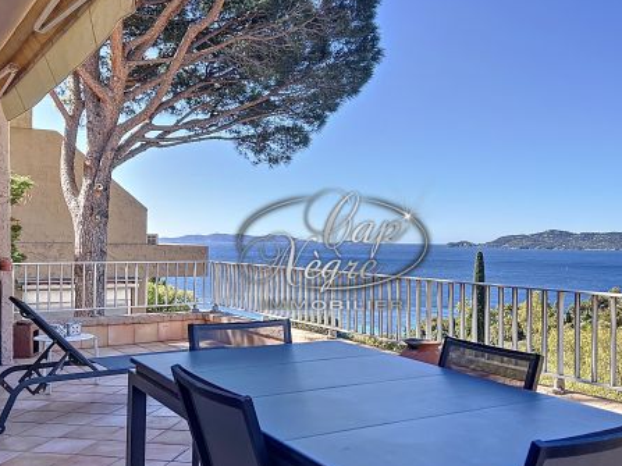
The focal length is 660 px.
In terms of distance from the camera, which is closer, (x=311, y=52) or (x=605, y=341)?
(x=605, y=341)

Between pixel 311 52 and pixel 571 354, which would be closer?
pixel 571 354

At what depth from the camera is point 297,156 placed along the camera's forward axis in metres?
11.4

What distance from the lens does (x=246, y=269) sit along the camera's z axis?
785 centimetres

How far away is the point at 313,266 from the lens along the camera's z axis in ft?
23.6

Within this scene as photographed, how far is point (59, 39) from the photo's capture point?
146 inches

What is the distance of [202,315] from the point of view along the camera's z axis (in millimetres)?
8161

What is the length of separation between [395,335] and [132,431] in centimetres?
361

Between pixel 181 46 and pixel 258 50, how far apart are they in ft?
3.89

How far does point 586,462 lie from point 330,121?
34.2ft

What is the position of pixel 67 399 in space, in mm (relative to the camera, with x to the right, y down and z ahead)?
(-1826, 1256, 5029)

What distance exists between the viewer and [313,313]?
22.7 ft

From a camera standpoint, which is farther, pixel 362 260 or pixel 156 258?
pixel 156 258

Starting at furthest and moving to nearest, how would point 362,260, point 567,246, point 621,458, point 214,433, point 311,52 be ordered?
point 567,246 > point 311,52 > point 362,260 > point 214,433 > point 621,458

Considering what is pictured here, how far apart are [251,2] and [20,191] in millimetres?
3561

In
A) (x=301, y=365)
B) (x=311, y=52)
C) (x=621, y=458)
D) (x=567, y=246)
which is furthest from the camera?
(x=567, y=246)

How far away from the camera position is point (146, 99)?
9969 mm

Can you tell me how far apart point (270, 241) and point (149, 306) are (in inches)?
65.3

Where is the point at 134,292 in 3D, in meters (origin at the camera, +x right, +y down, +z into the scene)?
(-2.26, 0.77, 8.57)

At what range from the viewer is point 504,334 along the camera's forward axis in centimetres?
483

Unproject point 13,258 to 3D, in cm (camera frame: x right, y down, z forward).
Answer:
(-305, 26, 692)

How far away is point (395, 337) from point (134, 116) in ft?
18.3

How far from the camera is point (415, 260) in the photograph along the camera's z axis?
354 inches
